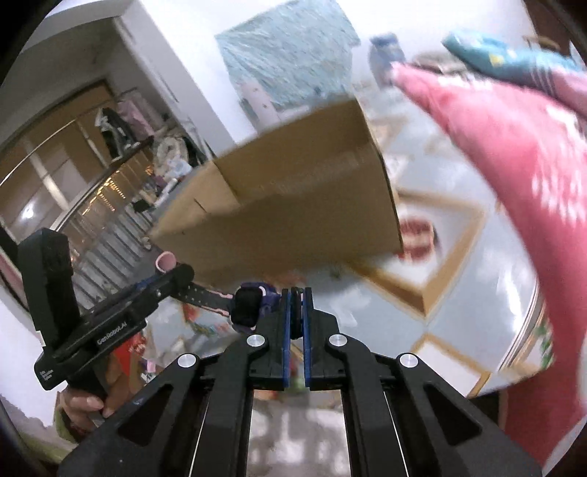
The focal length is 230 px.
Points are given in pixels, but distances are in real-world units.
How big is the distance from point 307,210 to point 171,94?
219.5cm

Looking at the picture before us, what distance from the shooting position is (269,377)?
0.200ft

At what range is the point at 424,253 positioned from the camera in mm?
200

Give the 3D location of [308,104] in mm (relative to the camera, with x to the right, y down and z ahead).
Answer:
(80, -1388, 1987)

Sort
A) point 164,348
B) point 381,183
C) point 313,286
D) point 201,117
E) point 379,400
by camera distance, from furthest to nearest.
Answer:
point 201,117
point 164,348
point 313,286
point 381,183
point 379,400

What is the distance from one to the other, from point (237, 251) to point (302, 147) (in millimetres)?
213

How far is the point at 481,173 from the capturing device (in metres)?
0.215

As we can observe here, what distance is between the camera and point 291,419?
0.147m

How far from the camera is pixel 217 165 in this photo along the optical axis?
38.1 cm

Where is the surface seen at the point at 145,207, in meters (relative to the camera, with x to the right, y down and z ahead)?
(-1.457, -0.318, 1.746)

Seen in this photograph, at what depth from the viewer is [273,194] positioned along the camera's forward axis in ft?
0.599

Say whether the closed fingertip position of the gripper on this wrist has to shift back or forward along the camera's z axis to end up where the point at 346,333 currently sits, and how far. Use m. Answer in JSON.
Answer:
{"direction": "forward", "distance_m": 0.057}

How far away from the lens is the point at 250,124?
206.6cm

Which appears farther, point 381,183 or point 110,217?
point 110,217

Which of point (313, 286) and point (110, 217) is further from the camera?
point (110, 217)

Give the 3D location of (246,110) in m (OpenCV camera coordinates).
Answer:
(-0.555, -1.348, 2.003)

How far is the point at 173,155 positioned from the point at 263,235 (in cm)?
208.6

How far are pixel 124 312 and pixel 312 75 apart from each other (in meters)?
2.346

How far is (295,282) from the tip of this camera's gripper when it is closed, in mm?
125

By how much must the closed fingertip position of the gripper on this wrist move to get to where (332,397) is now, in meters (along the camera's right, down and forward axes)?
(0.025, 0.090, 0.021)

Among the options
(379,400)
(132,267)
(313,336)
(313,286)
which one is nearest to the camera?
(379,400)

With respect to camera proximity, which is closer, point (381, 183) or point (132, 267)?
point (381, 183)

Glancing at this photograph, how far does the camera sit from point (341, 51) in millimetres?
1519

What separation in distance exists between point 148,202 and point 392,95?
1.859m

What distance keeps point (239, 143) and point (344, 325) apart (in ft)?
6.767

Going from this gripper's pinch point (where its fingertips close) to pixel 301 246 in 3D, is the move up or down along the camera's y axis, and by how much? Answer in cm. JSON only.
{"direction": "up", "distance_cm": 3.1}

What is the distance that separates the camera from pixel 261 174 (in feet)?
1.265
